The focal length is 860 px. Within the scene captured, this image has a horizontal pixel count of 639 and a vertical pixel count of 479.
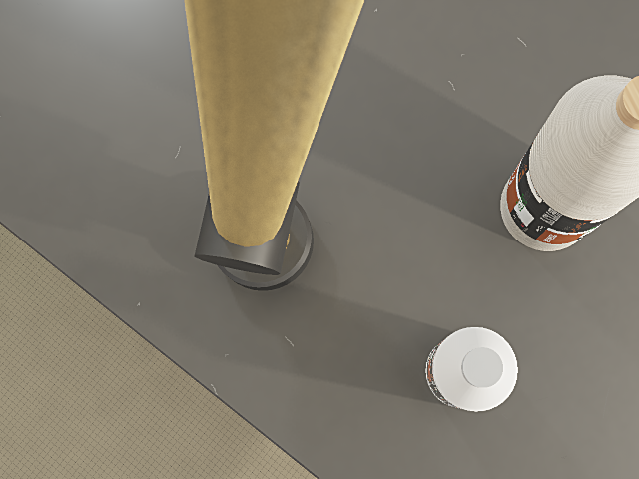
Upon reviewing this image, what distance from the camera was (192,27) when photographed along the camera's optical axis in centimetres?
27.8

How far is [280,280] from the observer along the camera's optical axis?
2.586 ft

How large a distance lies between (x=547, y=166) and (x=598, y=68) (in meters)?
0.278

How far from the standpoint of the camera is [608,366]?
0.788 meters

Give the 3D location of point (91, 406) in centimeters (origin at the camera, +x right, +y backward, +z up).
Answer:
(-45.3, -172.6, -33.2)

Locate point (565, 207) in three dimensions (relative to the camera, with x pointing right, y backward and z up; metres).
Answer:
(0.184, -0.639, 0.024)

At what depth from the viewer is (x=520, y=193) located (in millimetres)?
714

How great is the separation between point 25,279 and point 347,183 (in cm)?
114.3

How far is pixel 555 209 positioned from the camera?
65.8 cm

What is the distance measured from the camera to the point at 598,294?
2.624 feet

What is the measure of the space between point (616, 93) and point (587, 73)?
31.3cm

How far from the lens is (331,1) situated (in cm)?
22.2

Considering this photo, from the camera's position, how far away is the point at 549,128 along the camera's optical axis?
1.941 feet

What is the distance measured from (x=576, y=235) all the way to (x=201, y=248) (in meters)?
0.315

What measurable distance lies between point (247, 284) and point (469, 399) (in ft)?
0.770

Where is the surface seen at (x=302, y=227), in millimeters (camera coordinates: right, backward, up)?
(-16, -793, 11)

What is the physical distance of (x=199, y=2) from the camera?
241 millimetres
